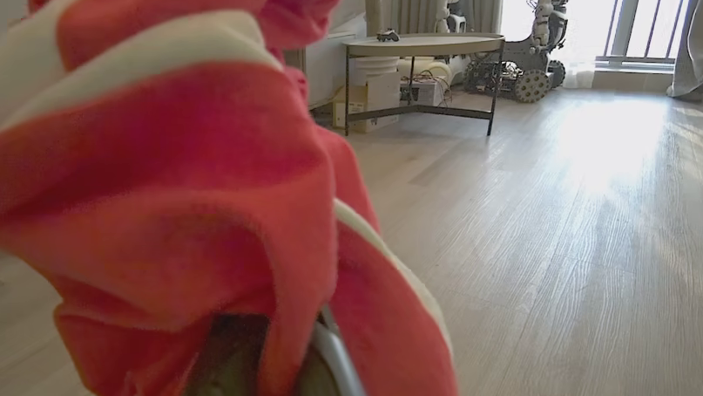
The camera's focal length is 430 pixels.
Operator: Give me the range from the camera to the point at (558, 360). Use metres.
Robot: 0.891 m.
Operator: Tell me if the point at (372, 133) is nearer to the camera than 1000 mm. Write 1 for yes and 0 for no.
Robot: 0
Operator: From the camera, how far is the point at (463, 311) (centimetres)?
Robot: 101.5 cm.
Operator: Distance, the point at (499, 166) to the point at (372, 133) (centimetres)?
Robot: 70.0 cm.
